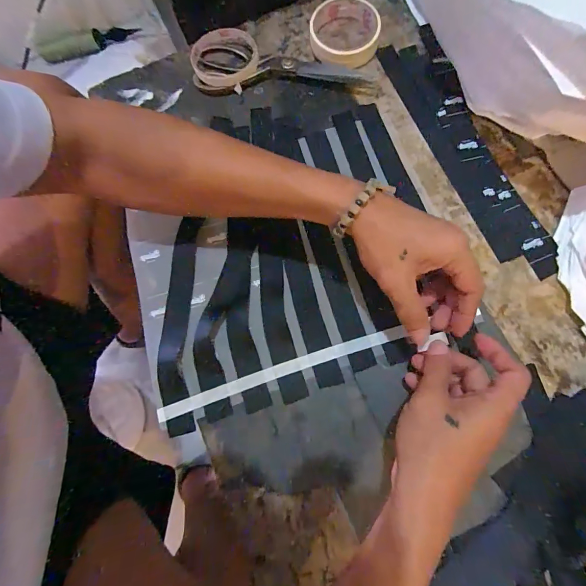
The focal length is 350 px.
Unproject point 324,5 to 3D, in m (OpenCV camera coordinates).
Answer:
(0.041, -0.367, 0.415)

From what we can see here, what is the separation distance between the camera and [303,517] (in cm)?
32.1

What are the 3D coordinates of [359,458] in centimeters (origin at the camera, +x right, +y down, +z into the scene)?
(6.3, 15.0, 32.9)

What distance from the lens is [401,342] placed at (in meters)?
0.35

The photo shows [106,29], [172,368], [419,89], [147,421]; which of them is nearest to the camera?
[172,368]

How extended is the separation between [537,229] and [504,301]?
3.50 inches

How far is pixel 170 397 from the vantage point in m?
0.35

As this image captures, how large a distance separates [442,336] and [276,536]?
0.735ft

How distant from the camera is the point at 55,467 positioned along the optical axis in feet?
1.15

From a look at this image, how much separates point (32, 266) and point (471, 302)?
478 millimetres

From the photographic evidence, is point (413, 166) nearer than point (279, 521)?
No

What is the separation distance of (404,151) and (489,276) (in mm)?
175

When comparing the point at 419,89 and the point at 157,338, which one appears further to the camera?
the point at 419,89

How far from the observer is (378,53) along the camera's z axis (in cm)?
42.9

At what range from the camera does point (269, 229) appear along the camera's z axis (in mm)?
379

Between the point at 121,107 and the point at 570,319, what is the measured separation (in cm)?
45.1

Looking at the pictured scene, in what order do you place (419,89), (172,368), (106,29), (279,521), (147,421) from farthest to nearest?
(106,29), (147,421), (419,89), (172,368), (279,521)

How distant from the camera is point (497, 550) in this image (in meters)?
0.30

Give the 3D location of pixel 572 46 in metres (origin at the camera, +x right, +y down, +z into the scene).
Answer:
(0.230, -0.202, 0.254)

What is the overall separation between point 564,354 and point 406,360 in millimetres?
154

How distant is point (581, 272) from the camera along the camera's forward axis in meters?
0.33

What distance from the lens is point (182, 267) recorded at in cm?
37.8
